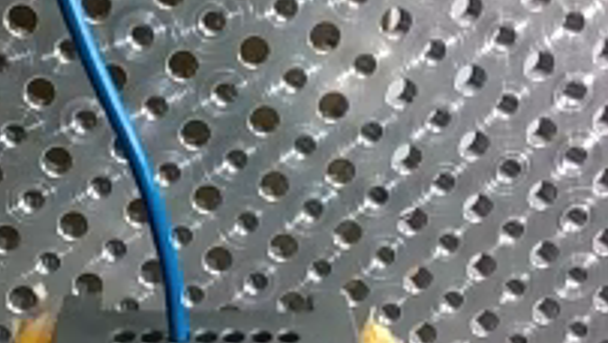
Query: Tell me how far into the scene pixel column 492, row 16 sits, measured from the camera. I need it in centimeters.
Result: Its depth is about 26.4 cm.
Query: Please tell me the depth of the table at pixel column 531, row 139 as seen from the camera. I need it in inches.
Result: About 11.0 in from the camera.
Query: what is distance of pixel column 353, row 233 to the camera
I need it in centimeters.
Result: Around 28.1 cm.
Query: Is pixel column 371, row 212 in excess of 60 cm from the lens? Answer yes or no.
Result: No
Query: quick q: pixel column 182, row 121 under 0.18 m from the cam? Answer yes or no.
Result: No
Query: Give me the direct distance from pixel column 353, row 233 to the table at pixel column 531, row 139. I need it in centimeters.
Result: 5.9 cm or so.
